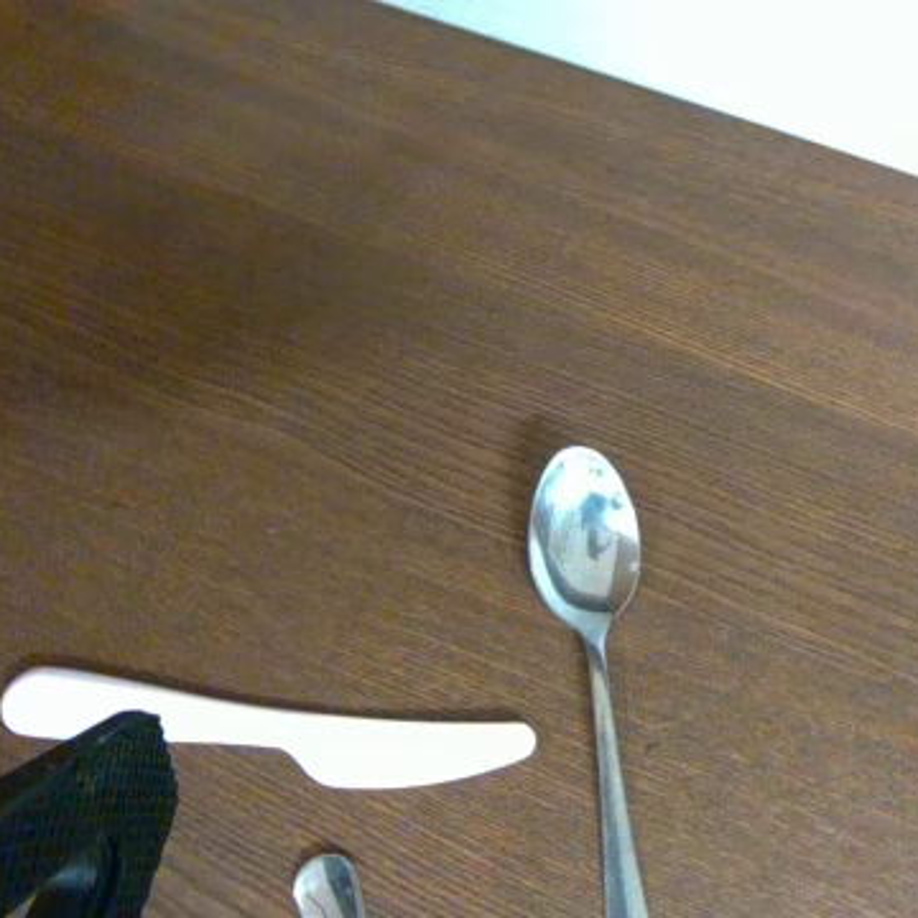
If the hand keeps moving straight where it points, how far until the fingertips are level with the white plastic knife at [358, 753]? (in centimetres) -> Around 13.4 cm.
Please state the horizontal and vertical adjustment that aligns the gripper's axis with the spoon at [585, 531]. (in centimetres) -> Right 0.6 cm, down 8.0 cm.
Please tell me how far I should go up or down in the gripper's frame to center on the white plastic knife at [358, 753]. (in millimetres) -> Down 137 mm.
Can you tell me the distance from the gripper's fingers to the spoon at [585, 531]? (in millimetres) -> Around 201 mm.
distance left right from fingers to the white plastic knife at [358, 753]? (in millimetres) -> Left 70 mm.
